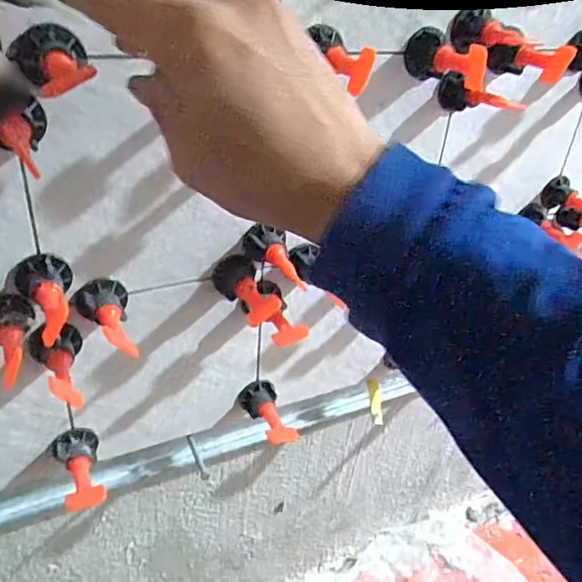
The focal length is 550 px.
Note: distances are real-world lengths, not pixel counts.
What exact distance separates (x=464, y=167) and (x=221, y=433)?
31.8cm

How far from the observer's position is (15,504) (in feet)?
1.477

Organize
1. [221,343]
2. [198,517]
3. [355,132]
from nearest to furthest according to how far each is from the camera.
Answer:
[355,132], [221,343], [198,517]

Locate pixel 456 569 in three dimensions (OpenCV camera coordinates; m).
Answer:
(0.230, 0.386, 0.768)

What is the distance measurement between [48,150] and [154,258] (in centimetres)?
9.6

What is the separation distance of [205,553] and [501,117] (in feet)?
1.749

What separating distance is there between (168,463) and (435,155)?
0.351m

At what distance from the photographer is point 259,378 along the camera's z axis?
0.472m

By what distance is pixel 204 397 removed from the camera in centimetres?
45.5

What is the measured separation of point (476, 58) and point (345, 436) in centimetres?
41.8

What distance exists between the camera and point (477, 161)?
0.464 m

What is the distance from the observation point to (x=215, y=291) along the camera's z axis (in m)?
0.403

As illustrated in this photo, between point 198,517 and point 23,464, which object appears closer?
point 23,464

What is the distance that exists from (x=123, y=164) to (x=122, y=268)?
70mm

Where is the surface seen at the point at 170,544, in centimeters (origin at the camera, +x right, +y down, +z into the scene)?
(-12.5, 26.4, 57.7)

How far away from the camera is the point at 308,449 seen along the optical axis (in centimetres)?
59.9

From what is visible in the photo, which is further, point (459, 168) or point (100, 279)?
point (459, 168)

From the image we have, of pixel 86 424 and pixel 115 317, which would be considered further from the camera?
pixel 86 424

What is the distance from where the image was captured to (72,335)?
0.365 meters

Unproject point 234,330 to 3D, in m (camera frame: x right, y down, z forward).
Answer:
(-0.044, 0.031, 0.432)

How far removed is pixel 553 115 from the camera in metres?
0.471

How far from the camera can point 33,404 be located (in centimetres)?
38.4

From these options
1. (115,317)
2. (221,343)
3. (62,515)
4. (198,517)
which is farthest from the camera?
(198,517)
